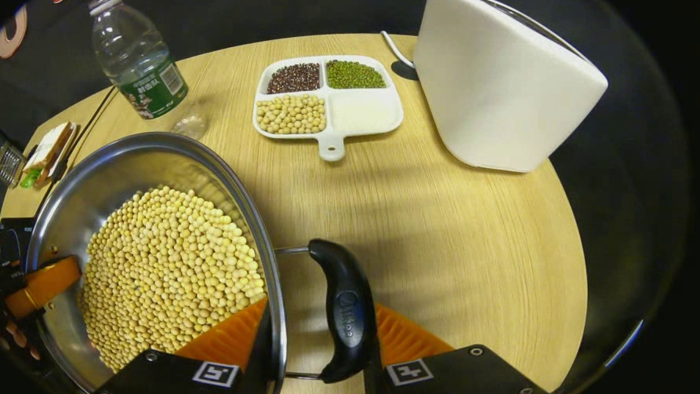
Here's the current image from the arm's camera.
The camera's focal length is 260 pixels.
depth of the steel pot at (121,169) (m) = 0.161
line length the steel pot at (121,169) to point (318,209) (m) = 0.187
more remote of point (374,100) and point (325,169) = point (374,100)
